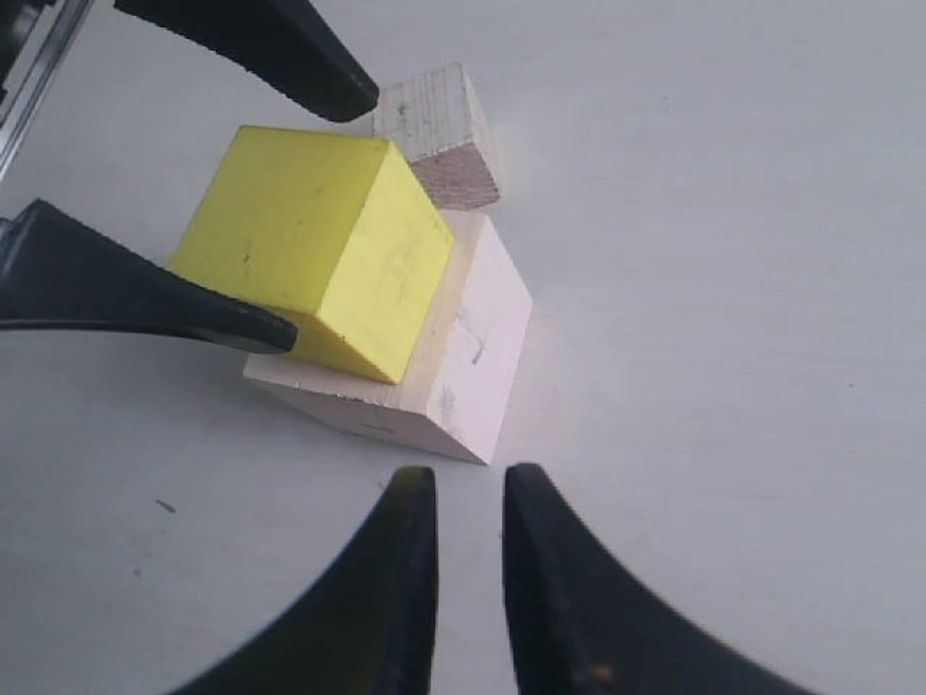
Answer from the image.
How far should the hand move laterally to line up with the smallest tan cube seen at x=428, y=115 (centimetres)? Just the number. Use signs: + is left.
+1.4
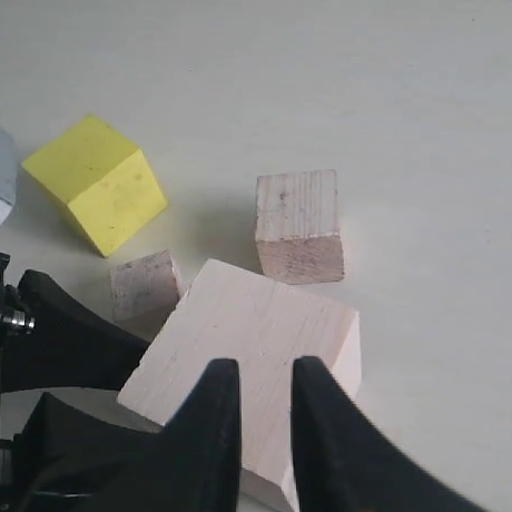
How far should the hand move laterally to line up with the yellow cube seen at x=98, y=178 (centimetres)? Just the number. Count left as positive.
+10.1
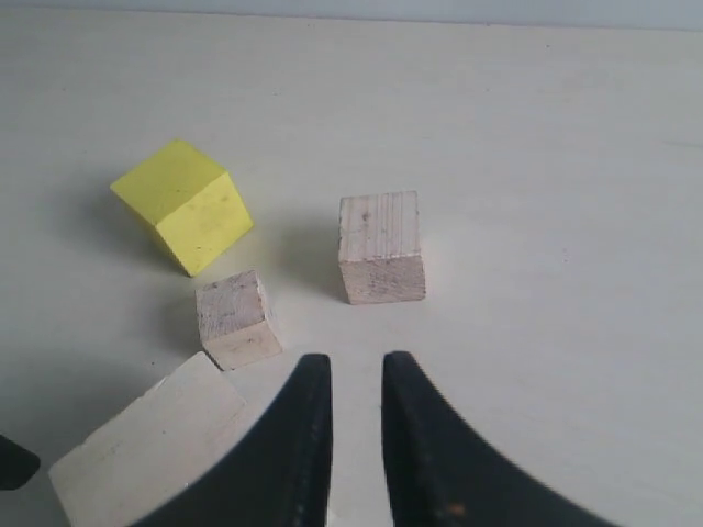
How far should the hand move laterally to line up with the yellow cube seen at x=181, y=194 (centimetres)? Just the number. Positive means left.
+11.0
